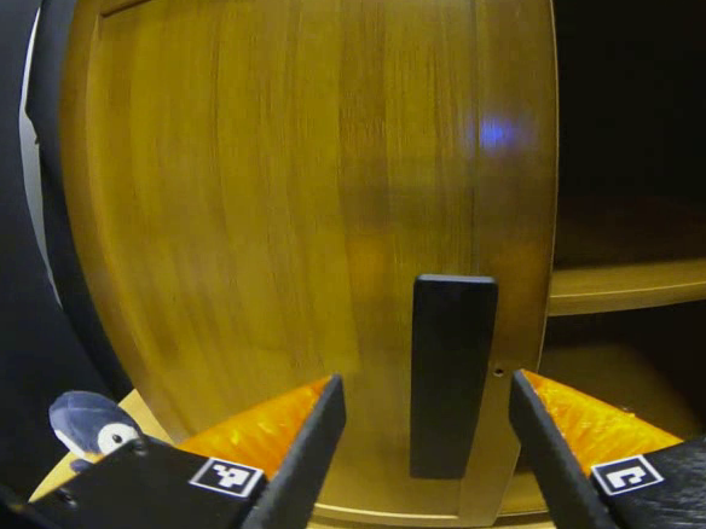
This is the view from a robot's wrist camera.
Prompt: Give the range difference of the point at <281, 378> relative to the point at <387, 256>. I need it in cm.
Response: approx. 4.5 cm

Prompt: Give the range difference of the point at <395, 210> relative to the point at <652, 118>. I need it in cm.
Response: approx. -16.3 cm

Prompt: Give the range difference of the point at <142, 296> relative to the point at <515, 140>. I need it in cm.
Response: approx. 8.1 cm

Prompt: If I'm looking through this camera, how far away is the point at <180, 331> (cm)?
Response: approx. 20.2 cm

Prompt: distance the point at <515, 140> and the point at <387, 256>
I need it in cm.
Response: approx. 7.0 cm

